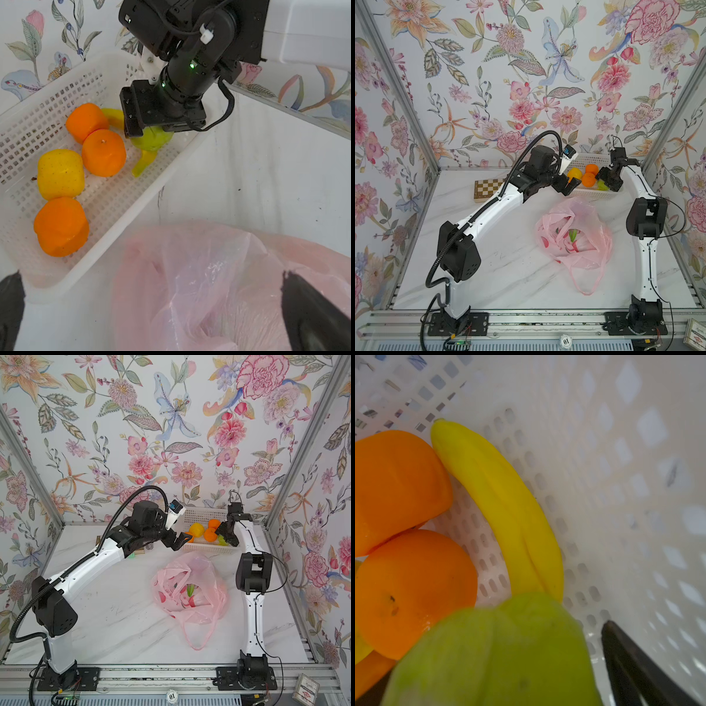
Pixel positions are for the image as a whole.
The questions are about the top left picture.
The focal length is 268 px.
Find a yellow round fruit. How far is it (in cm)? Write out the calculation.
Location: (60, 173)
Opposite edges: (58, 149), (63, 196)
Size in pixels = √((63 - 58)² + (196 - 149)²) = 47 px
Actual size ≈ 7.0 cm
Depth = focal length × actual size / size in pixels = 268 × 7.0 / 47 = 39.9 cm
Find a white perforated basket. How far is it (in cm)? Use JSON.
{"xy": [22, 130], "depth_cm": 44.0}
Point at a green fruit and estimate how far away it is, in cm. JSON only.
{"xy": [154, 142], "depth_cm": 41.7}
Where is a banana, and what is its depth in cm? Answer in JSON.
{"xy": [144, 163], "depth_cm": 45.1}
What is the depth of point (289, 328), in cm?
9.1
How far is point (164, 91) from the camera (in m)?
0.316
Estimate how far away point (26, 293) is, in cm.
26.6
